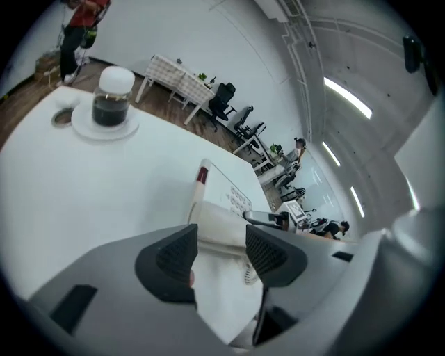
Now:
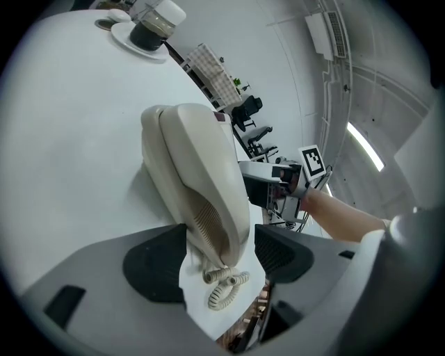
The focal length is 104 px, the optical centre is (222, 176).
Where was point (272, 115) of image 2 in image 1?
[249, 93]
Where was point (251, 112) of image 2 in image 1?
[227, 99]
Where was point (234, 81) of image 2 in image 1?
[200, 76]
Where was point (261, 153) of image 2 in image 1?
[250, 134]
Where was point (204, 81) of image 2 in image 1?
[171, 88]
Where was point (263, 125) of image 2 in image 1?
[243, 107]
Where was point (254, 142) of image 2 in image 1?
[241, 126]
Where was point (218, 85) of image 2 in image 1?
[186, 88]
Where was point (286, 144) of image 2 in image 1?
[271, 116]
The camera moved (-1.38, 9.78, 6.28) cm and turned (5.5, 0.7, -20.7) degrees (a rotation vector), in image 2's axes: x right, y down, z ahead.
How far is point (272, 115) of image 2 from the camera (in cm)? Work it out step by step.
Same point in image 1: (249, 93)
Lens distortion: too large to triangulate
Depth ≈ 266.4 cm
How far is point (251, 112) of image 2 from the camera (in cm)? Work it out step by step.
Same point in image 1: (227, 99)
Lens distortion: too large to triangulate
Depth ≈ 243.2 cm
